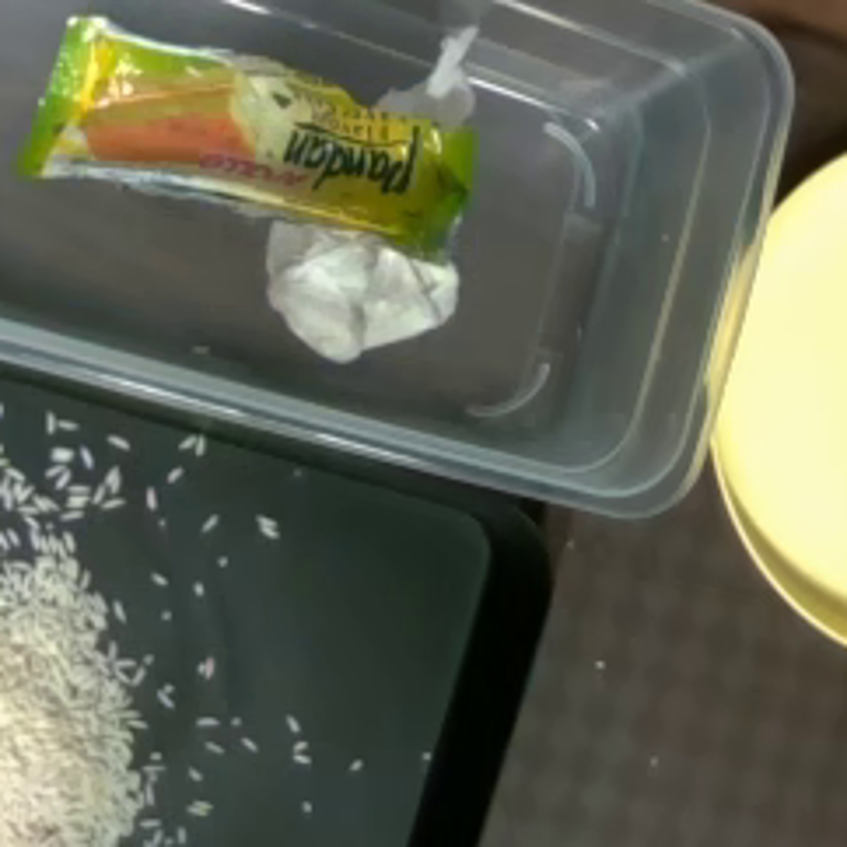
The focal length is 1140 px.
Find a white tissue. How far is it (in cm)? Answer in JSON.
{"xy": [358, 299], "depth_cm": 35.3}
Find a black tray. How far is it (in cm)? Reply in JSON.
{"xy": [365, 624], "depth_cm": 37.3}
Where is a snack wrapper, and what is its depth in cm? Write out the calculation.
Position in the image: (180, 120)
Edge pixels: (46, 92), (471, 179)
Size in pixels = √((471 − 46)² + (179 − 92)²) = 434 px
Physical size ≈ 13.3 cm
Distance = focal length × physical size ÷ size in pixels = 1140 × 13.3 ÷ 434 = 34.9 cm
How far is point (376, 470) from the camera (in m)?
0.38
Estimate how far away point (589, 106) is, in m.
0.38
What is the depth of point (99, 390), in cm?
36.2
